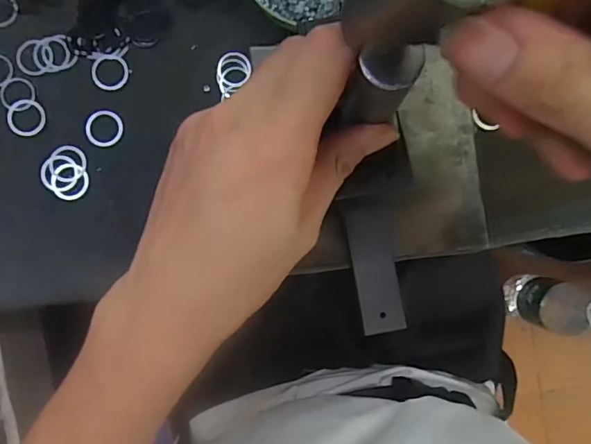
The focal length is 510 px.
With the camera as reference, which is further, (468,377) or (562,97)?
(468,377)

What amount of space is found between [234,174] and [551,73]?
11.4 centimetres

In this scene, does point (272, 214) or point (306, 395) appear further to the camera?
point (306, 395)

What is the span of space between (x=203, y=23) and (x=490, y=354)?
38.7cm

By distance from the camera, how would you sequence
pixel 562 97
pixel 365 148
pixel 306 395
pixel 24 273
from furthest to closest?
pixel 306 395 → pixel 24 273 → pixel 365 148 → pixel 562 97

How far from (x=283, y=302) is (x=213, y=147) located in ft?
0.96

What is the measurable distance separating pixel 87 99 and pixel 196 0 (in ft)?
0.34

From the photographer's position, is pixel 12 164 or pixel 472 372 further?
pixel 472 372

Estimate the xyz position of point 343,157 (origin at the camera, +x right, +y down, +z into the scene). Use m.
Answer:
(0.023, -0.031, 0.239)

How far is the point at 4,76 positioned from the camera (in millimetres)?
356

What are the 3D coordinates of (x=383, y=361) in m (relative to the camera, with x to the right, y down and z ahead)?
(0.080, 0.127, 0.463)

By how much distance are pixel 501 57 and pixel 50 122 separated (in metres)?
0.32

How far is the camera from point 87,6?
0.36 m

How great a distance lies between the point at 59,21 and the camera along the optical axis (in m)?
0.36

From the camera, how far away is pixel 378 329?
324 mm

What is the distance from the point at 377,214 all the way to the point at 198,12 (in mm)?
194

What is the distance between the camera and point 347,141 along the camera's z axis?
0.24 meters

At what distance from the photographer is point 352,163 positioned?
9.62 inches

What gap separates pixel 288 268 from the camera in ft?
0.74

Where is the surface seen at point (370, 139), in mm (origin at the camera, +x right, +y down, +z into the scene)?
(36, -39, 242)

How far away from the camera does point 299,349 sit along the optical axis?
0.48 meters

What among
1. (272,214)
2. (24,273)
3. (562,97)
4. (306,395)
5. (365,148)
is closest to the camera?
(562,97)

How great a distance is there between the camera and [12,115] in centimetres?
35.3
